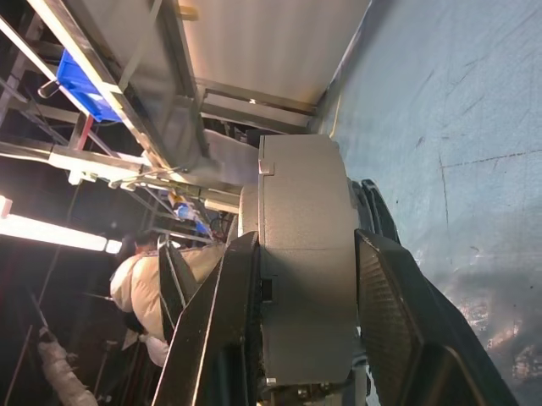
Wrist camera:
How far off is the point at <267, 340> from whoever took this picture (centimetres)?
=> 9.3 centimetres from the camera.
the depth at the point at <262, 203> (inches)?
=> Depth: 3.9 inches.
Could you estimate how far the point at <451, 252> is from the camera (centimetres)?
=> Its depth is about 22.1 centimetres.
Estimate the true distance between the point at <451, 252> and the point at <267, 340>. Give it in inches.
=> Straight line: 7.0 inches.
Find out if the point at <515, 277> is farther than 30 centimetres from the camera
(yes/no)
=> No.
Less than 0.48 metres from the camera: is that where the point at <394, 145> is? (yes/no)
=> Yes.
